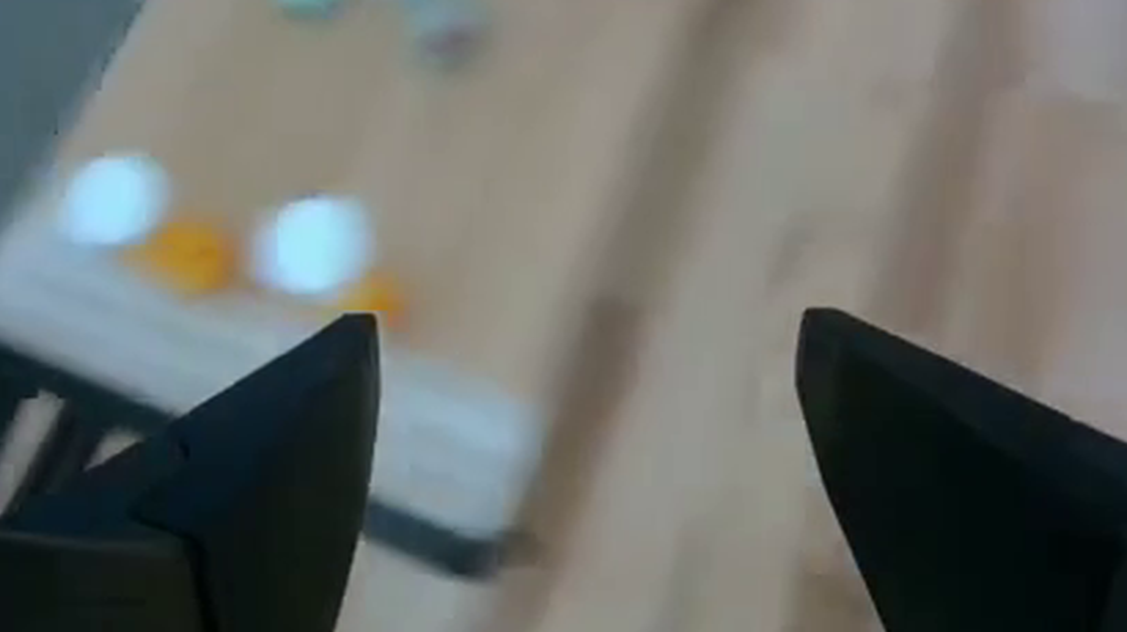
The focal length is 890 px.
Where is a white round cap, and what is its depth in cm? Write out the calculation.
Pixel: (116, 193)
Edges: (61, 200), (166, 200)
Size in pixels = 166 - 61 = 105 px
Real size: about 2.8 cm
Distance from the camera = focal length * real size / size in pixels = 890 * 2.8 / 105 = 23.7 cm
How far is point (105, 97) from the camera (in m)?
0.320
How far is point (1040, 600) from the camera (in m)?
0.065
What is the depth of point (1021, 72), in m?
0.452
